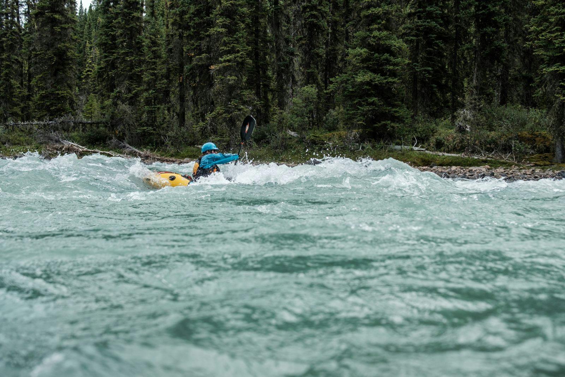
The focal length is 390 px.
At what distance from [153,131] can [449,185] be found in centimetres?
2116

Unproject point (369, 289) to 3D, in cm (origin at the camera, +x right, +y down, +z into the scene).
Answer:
(74, 87, 334)

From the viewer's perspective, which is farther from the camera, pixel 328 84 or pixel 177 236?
pixel 328 84

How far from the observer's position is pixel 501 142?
1605cm

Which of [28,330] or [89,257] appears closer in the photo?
[28,330]

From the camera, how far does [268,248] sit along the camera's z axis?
4.43 metres

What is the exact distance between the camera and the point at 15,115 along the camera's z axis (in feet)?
112

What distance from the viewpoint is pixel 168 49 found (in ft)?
96.1

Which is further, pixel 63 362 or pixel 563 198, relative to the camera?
pixel 563 198

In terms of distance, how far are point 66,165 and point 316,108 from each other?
15215 millimetres

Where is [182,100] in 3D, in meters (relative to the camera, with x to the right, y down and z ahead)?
(-6.87, -6.03, 26.83)

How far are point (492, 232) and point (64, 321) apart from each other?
15.8 feet

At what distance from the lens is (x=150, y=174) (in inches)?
416

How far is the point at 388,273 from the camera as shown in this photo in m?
3.67

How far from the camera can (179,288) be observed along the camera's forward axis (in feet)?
11.2

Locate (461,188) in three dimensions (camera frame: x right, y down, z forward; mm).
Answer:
(3897, 8, 8500)

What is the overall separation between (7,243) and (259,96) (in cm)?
2054

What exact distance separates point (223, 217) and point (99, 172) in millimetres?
8761

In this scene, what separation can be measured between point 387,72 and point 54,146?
714 inches

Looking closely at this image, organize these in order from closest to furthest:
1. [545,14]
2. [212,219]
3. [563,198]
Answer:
[212,219]
[563,198]
[545,14]

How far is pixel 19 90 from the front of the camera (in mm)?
34906

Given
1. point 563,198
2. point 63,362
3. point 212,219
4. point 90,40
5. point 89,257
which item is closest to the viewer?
point 63,362

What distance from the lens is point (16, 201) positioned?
780 centimetres
